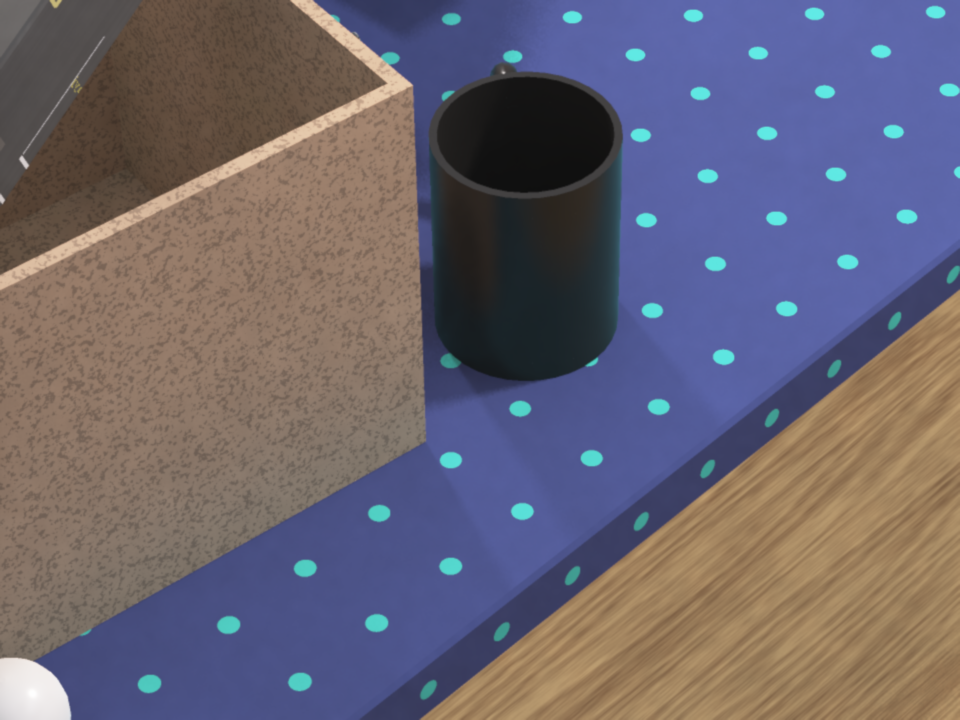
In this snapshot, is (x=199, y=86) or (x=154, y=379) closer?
(x=154, y=379)

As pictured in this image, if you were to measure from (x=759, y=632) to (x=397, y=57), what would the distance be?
0.836 metres

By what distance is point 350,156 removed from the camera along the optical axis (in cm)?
100.3

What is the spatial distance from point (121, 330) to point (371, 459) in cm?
15.4

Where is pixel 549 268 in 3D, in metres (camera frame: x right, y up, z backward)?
(0.025, 0.033, -1.105)

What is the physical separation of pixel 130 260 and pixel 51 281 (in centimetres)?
2.9

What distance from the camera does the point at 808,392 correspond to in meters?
1.162

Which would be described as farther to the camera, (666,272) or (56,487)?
(666,272)

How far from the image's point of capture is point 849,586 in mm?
2053

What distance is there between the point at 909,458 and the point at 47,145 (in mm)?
1065

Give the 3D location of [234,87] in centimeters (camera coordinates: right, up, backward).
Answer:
(-8.9, 9.9, -110.5)

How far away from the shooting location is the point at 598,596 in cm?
205.0

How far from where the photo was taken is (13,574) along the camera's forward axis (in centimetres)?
101.7

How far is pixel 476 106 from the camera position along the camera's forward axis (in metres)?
1.130

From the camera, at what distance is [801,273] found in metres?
1.184

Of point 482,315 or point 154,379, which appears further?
point 482,315

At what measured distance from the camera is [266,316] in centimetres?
102.3
